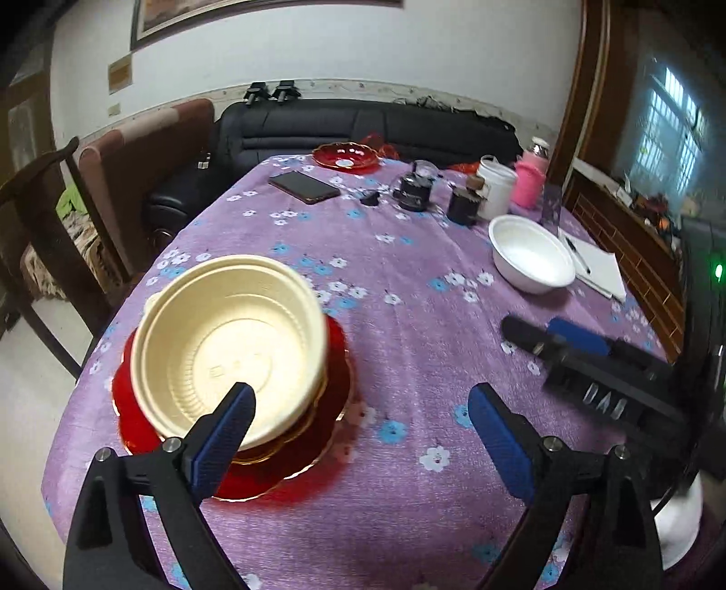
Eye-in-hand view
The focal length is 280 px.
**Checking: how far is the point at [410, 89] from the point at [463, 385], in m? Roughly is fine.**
1.71 meters.

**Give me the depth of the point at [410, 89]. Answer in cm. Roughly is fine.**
127 centimeters.

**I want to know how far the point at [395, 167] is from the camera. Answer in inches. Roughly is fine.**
25 inches.

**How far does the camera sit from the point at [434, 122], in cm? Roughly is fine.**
125 centimeters.

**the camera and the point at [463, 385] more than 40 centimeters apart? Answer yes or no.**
No.

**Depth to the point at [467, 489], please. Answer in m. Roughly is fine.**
0.18 meters.

